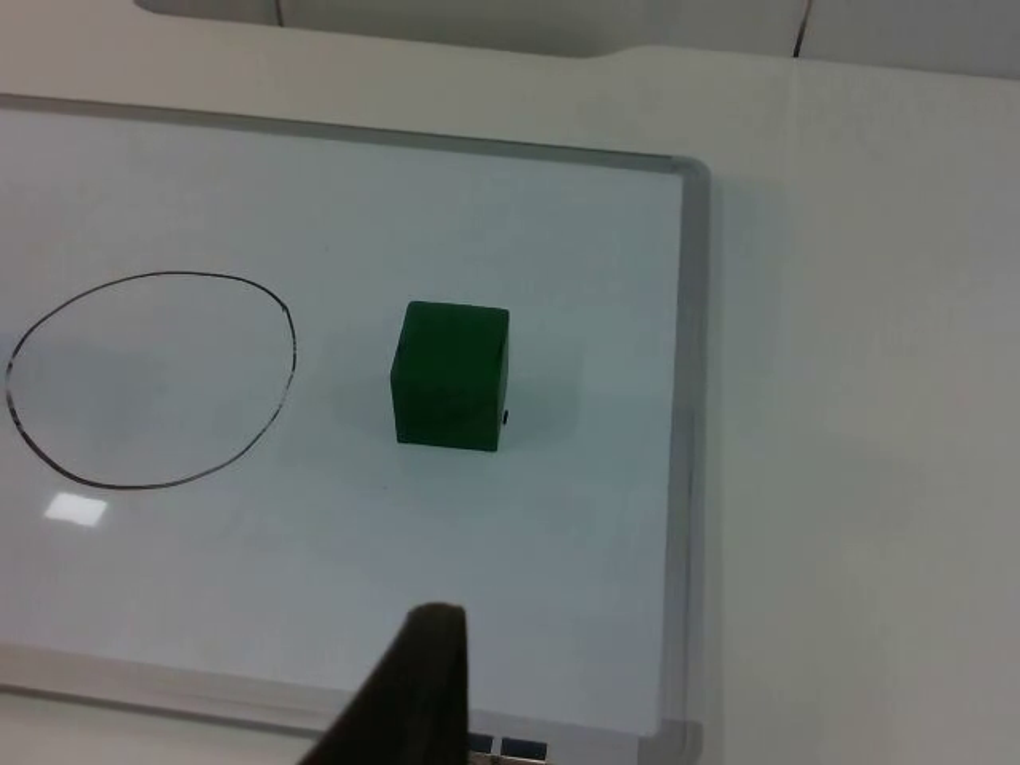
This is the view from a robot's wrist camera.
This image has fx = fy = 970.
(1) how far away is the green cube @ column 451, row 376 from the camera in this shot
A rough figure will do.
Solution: 0.43m
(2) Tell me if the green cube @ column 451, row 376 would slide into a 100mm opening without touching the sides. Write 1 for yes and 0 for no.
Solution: 1
